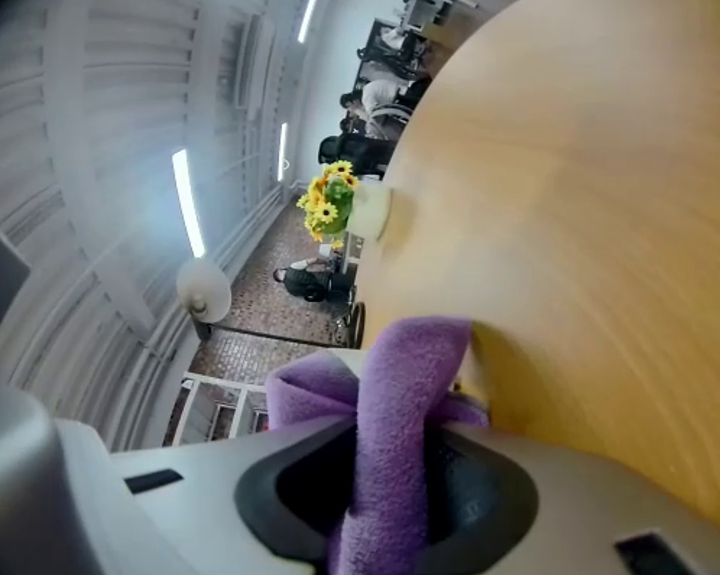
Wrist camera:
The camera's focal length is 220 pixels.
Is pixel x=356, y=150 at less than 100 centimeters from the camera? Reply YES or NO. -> NO
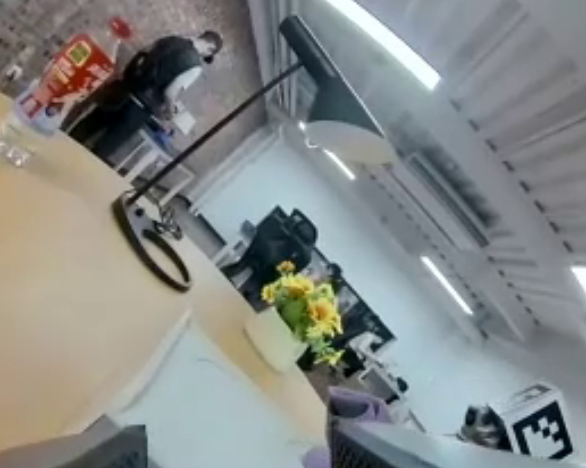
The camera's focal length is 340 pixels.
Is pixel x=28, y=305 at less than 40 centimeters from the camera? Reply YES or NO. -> YES
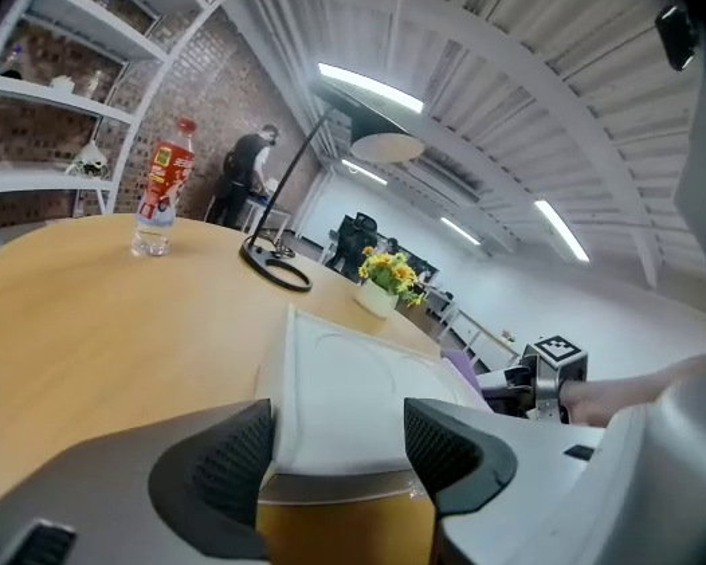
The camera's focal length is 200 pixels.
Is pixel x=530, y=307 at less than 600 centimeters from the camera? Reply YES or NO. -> YES
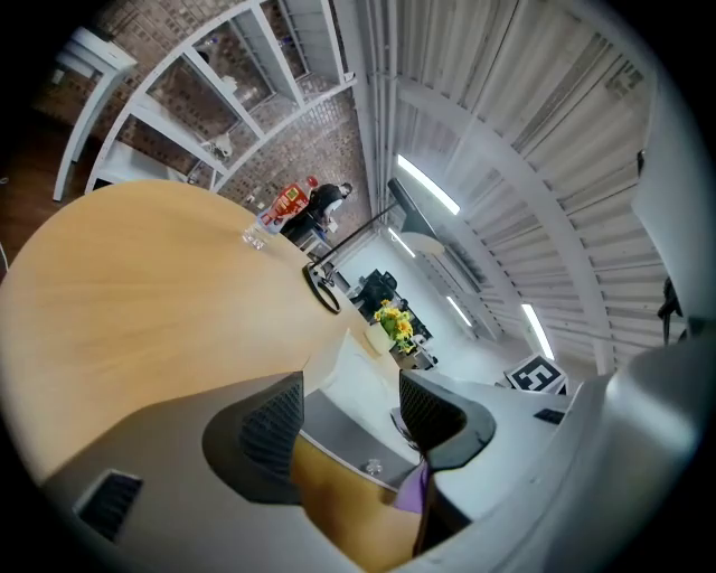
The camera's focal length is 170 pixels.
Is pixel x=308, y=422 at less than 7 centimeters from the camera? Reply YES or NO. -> NO
